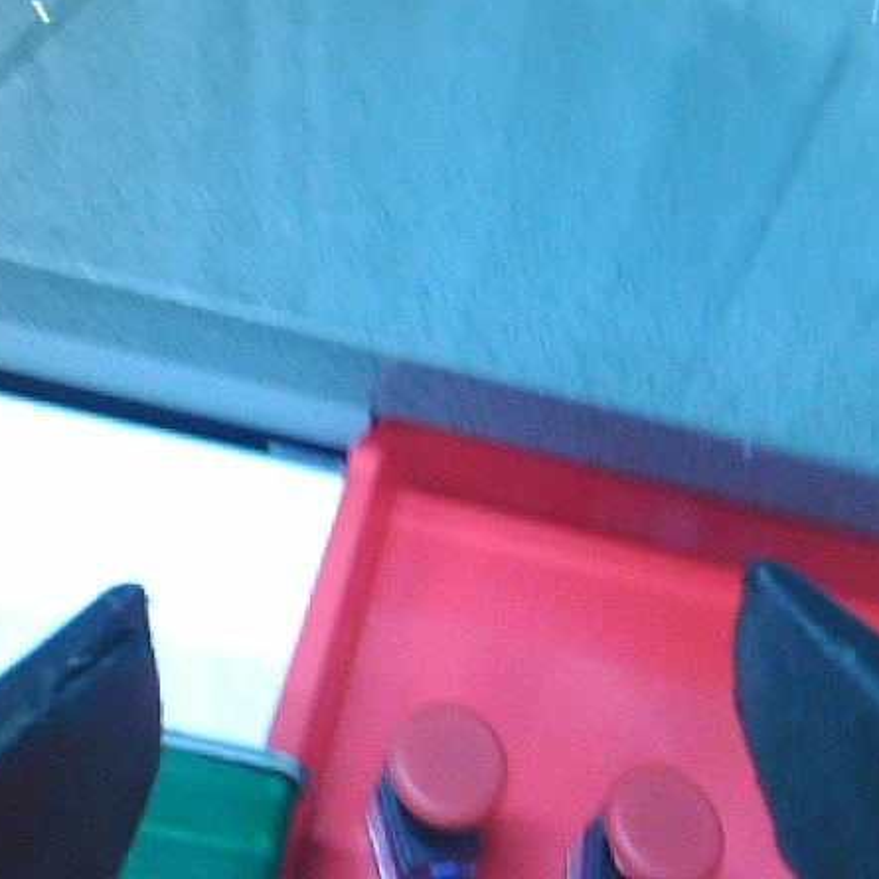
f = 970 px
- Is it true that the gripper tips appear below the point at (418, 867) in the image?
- No.
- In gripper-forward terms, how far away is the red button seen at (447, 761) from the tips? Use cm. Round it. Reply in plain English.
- Roughly 15 cm.
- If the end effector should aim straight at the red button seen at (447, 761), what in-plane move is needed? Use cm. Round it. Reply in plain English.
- 0 cm to the left and 15 cm down to line up with the red button seen at (447, 761).
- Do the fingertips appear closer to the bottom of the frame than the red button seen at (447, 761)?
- No.
